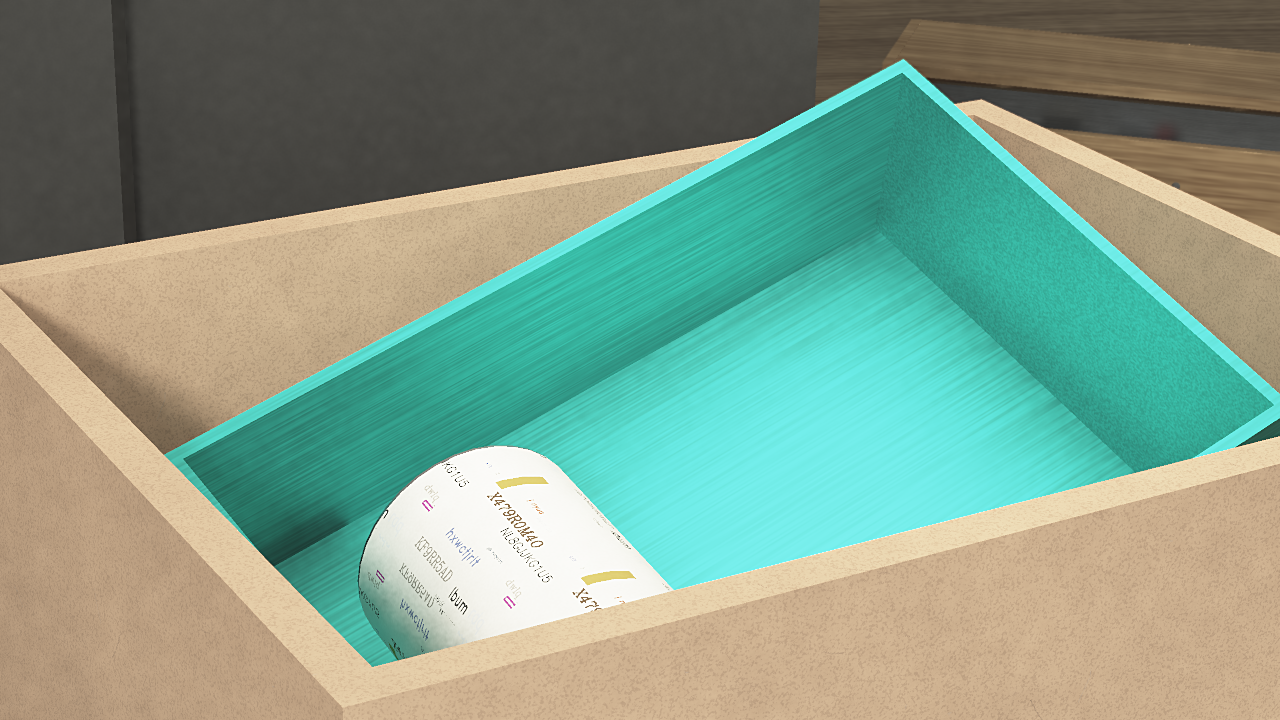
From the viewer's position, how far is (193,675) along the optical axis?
28.25 inches

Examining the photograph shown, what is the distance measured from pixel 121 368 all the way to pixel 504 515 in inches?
6.44

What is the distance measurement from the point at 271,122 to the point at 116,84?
6.4 cm

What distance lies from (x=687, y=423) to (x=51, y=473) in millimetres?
225

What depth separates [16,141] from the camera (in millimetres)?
1058

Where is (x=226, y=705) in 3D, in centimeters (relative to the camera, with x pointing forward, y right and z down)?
(69.9, -10.3, 8.6)

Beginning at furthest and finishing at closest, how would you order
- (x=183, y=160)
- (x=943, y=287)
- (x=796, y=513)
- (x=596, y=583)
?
(x=183, y=160) > (x=943, y=287) > (x=796, y=513) > (x=596, y=583)

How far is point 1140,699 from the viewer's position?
2.506ft

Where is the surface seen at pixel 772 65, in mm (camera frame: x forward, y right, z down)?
(1072, 51, -113)

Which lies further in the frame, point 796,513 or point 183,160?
point 183,160

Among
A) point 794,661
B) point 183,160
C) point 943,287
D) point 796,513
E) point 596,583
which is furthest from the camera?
point 183,160

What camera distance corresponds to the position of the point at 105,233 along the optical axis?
3.517 ft

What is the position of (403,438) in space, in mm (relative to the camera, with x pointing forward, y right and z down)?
(881, -74, 25)

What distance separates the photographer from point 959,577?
71.2 cm

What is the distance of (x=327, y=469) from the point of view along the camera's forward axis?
0.865m

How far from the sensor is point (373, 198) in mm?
1094

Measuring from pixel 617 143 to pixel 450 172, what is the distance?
6.6 cm

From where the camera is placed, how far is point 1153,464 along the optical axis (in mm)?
914

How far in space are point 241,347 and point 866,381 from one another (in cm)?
20.9

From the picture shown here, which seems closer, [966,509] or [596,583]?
[596,583]

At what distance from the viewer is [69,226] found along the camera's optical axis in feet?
3.514

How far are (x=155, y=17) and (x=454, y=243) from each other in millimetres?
197

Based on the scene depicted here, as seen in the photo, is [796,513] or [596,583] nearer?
[596,583]
